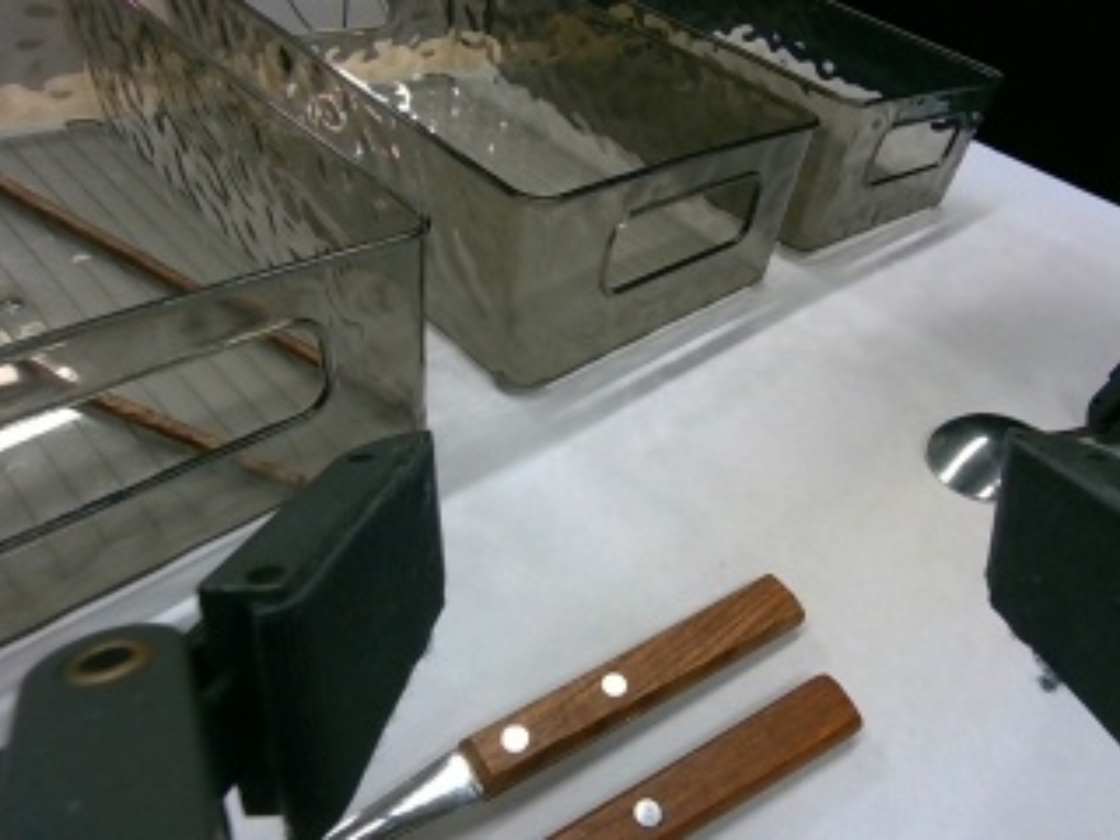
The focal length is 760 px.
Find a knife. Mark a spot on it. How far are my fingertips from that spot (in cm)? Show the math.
Where the fingertips would meet: at (726, 463), depth: about 11.2 cm
Knife: at (617, 691), depth: about 18.0 cm
Ahead = object depth - fingertip depth = 18.0 - 11.2 = 6.8 cm
Right of the fingertips: about -1.9 cm
Down from the fingertips: about 5.8 cm
Straight-line distance = sqrt(ahead^2 + right^2 + down^2) = sqrt(6.8^2 + (-1.9)^2 + 5.8^2) = 9.1 cm
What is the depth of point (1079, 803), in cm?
19.1
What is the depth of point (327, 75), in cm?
26.0
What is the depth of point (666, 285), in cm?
29.0
